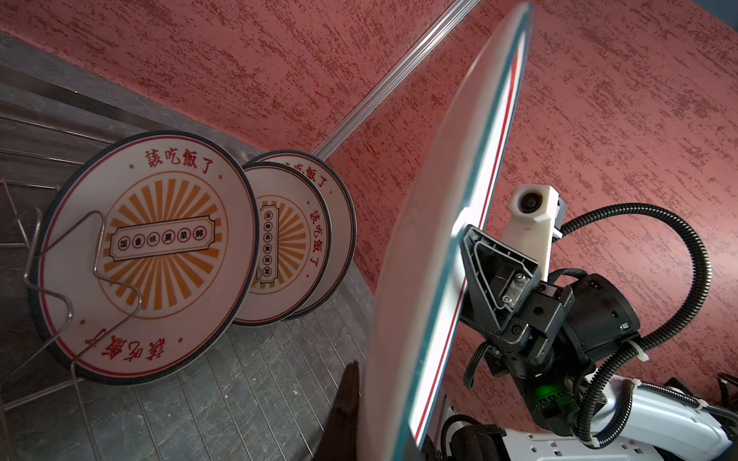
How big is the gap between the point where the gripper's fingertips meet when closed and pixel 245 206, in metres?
0.158

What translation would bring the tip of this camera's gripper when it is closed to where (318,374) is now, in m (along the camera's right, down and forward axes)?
(-0.071, 0.153, 0.296)

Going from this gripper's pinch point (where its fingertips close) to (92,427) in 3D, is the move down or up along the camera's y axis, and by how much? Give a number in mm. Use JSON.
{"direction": "down", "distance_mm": 86}

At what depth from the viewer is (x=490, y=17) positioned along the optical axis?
0.711 metres

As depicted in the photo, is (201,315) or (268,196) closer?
(201,315)

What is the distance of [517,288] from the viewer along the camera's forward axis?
0.205m

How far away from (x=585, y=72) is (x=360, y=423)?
86.0 centimetres

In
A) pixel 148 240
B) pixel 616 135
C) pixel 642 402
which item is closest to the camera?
pixel 148 240

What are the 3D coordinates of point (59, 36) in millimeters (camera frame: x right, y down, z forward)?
(-432, -253, 364)

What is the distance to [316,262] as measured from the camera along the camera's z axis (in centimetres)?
30.0

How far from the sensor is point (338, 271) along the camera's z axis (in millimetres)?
301

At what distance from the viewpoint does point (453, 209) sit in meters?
0.071

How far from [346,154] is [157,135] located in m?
0.673

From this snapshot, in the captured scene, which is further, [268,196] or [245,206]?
[268,196]

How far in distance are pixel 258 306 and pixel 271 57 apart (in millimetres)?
500

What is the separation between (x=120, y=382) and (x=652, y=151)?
917 mm

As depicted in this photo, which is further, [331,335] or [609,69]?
[609,69]

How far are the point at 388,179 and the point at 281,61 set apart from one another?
0.399 m

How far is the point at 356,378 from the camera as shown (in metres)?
0.083

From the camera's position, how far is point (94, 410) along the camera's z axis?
196 mm

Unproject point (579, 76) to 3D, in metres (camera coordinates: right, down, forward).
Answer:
(0.514, -0.343, 0.623)

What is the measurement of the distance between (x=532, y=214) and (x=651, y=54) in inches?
26.66

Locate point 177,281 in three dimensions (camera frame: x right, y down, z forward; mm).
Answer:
(-147, 38, 202)

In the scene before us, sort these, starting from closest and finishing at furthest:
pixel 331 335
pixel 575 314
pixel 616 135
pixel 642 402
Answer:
pixel 575 314 → pixel 642 402 → pixel 331 335 → pixel 616 135

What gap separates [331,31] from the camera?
57.8cm

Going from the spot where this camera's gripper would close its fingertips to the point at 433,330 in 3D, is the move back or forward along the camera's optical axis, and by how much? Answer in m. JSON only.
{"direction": "back", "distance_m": 0.033}

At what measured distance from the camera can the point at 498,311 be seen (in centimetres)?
19.9
